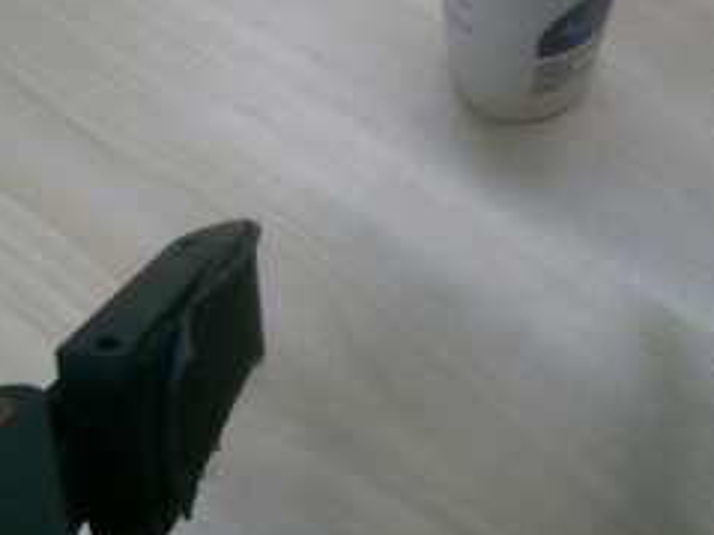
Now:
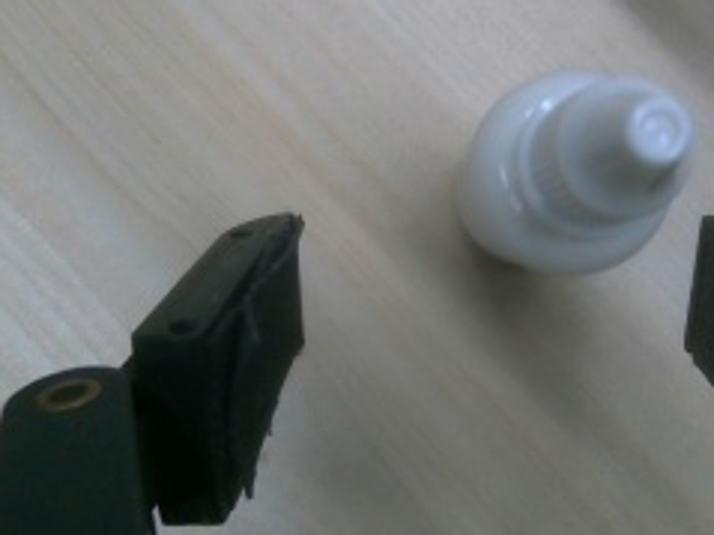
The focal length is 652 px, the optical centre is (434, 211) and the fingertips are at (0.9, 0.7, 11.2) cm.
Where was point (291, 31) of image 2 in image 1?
out of view
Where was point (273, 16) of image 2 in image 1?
out of view
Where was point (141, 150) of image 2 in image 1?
[133, 114]
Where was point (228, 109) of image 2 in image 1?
[213, 57]
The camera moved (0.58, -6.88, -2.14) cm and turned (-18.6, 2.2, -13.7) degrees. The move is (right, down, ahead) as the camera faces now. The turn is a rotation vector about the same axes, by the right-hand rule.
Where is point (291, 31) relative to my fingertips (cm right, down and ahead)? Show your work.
In image 1: out of view, so can't triangulate
Depth ~ 14.8 cm
Right of the camera = (x - centre x) * depth / focal length = (291 - 434) * 14.8 / 652 = -3.2 cm
Down from the camera = (y - centre y) * depth / focal length = (31 - 211) * 14.8 / 652 = -4.1 cm
Offset = (right, down, depth) - fingertips = (-3.2, -4.1, 14.8) - (0.9, 0.7, 11.2) = (-4.1, -4.8, 3.6) cm
Between the fingers? no
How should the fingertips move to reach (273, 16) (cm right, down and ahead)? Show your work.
In image 1: out of view, so can't triangulate
Depth ~ 14.8 cm
Right of the camera = (x - centre x) * depth / focal length = (273 - 434) * 14.8 / 652 = -3.7 cm
Down from the camera = (y - centre y) * depth / focal length = (16 - 211) * 14.8 / 652 = -4.4 cm
Offset = (right, down, depth) - fingertips = (-3.7, -4.4, 14.8) - (0.9, 0.7, 11.2) = (-4.6, -5.1, 3.6) cm
Between the fingers? no
